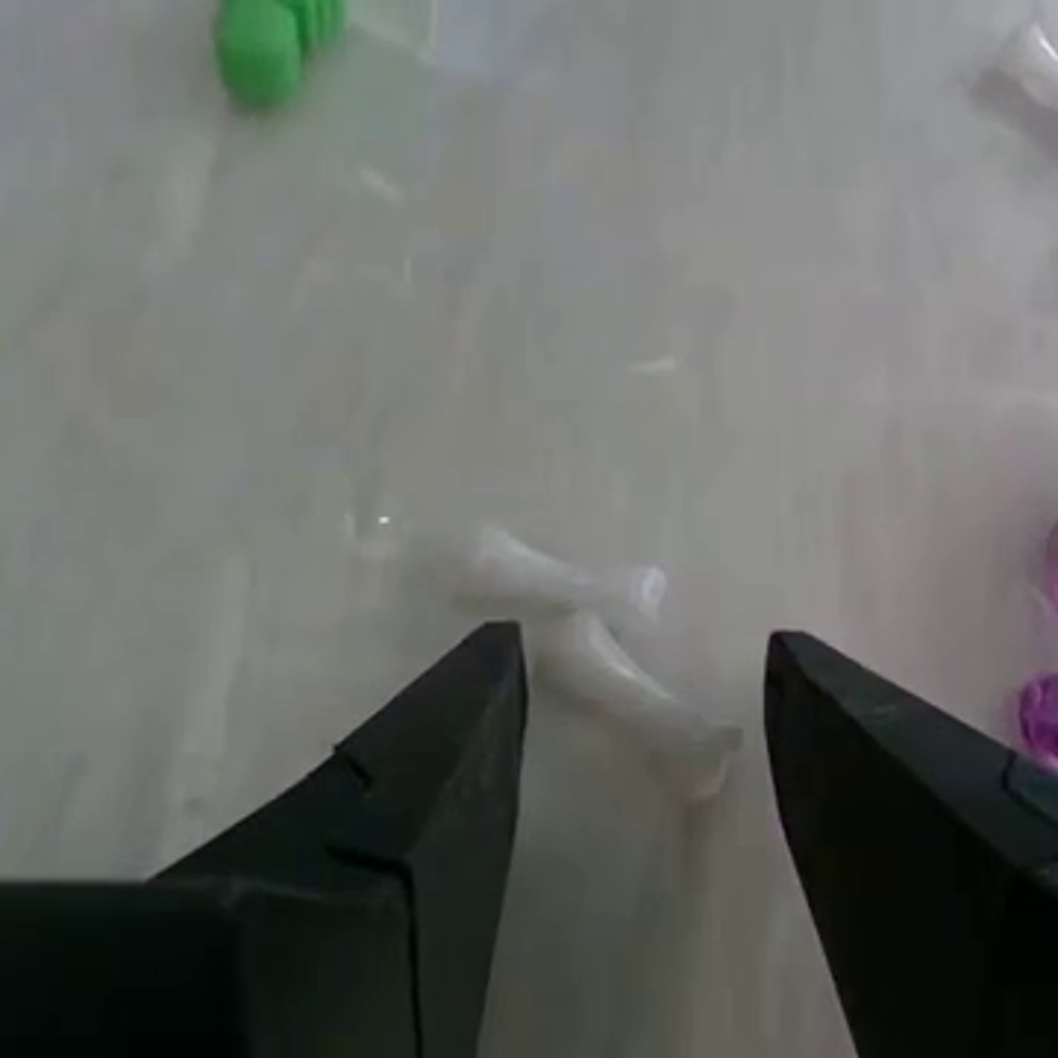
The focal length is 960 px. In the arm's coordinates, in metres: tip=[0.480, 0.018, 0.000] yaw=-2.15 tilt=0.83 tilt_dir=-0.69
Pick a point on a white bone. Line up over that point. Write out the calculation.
White bone: at (583, 662)
Going straight down, the gripper lands at: (662, 692)
Error right in the image ≈ -0.009 m
Error up in the image ≈ 0.003 m
Image right, in the arm's axes = (cos(yaw), sin(yaw)) = (cos(-2.15), sin(-2.15)) = (-0.547, -0.837)
Image up, in the arm's axes = (-sin(yaw), cos(yaw)) = (0.837, -0.547)
Move = error right · image right + error up · image up = -0.009 · (-0.547, -0.837) + 0.003 · (0.837, -0.547) = (0.007, 0.006) m
Goal = tip + move = (0.480, 0.018) + (0.007, 0.006) = (0.487, 0.024) m
Distance to move = √(0.007² + 0.006²) = 0.009 m
Lined up before the move (within 0.02 m)? 0.009 < 0.02, so yes
